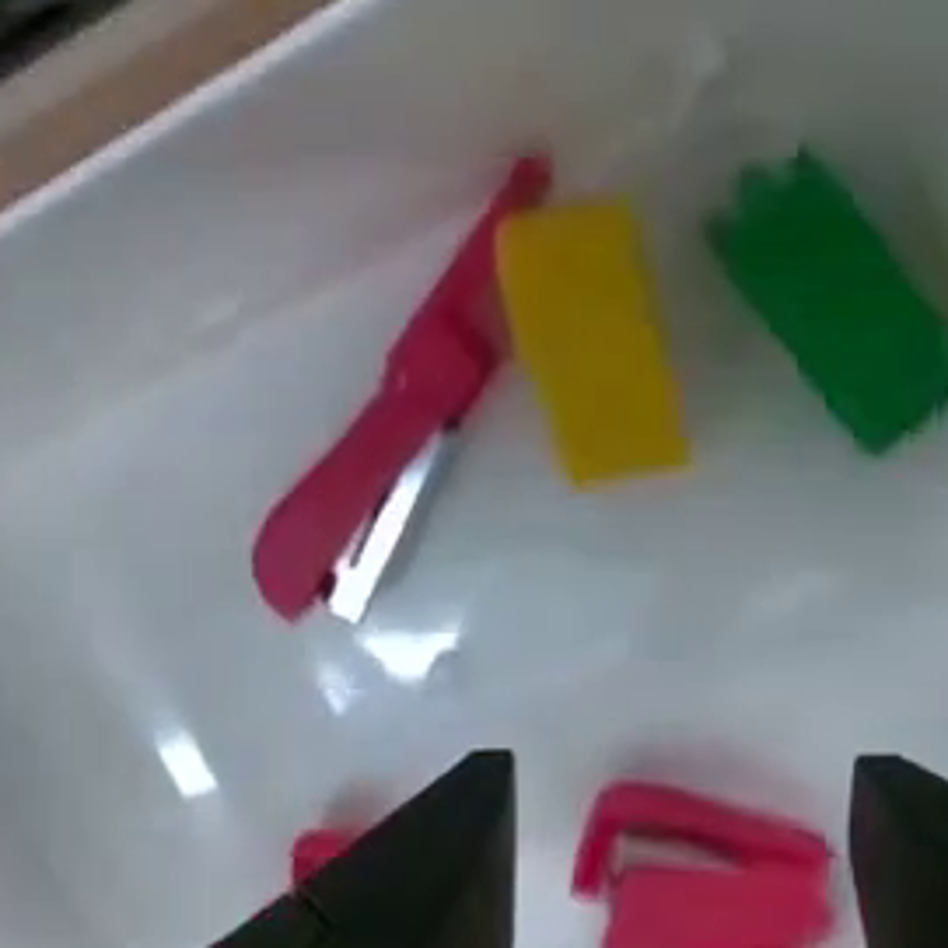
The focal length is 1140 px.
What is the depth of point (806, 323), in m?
0.155
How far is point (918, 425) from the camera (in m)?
0.157
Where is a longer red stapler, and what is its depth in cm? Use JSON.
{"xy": [386, 446], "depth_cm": 16.7}
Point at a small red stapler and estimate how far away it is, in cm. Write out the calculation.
Pixel: (701, 876)
Opposite edges: (575, 874), (830, 874)
Size in the image = 830 − 575 = 255 px
True size ≈ 4.1 cm
Distance from the camera = focal length × true size / size in the image = 1140 × 4.1 / 255 = 18.3 cm
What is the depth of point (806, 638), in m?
0.176
